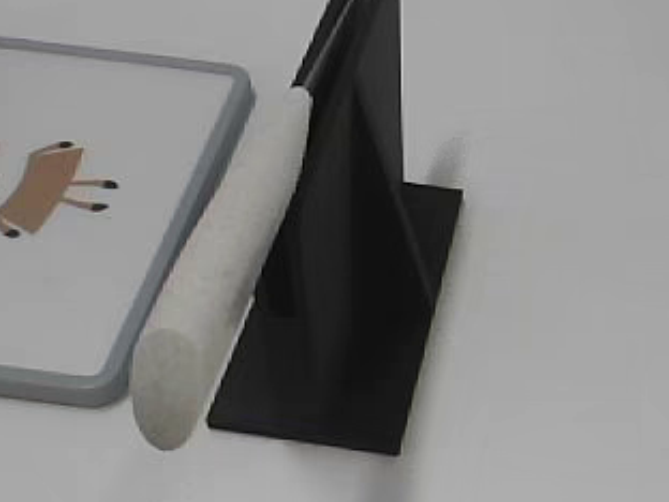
Query: Range to the handle?
1: 10 in
2: 6 in
Result: 1
Query: Can the hand, opened 1.9 in, get around the handle?
1: Yes
2: No
Result: 1
Query: How long would a straight line from the black stand at (x=324, y=365) to the handle at (x=200, y=307) be?
1: 3 in
2: 6 in
Result: 2
